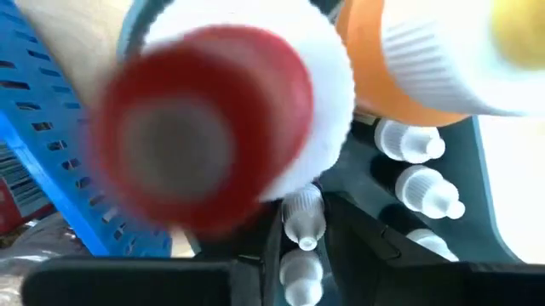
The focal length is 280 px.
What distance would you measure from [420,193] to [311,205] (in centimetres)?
4.2

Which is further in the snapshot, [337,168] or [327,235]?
[337,168]

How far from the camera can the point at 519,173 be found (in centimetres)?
14.6

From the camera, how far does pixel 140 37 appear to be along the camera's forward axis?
0.065 metres

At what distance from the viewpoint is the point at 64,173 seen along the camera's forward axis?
82 millimetres

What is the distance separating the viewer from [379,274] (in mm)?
57

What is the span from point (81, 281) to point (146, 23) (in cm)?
5.5

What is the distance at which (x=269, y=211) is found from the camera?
86mm

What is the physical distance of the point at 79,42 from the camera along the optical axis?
116 millimetres

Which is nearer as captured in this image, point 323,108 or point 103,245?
point 323,108

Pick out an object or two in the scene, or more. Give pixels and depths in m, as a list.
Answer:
- small white-capped bottle (303,223): 0.092 m

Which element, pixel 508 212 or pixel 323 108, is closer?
pixel 323 108

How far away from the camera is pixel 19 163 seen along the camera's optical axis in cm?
10.0

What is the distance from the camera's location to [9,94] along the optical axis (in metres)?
0.081

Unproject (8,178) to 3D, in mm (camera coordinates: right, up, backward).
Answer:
(-93, -8, -95)

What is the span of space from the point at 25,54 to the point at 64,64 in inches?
0.68

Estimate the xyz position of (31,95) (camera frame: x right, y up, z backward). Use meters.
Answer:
(-0.081, 0.020, -0.091)

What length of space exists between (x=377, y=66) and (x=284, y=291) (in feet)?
0.296
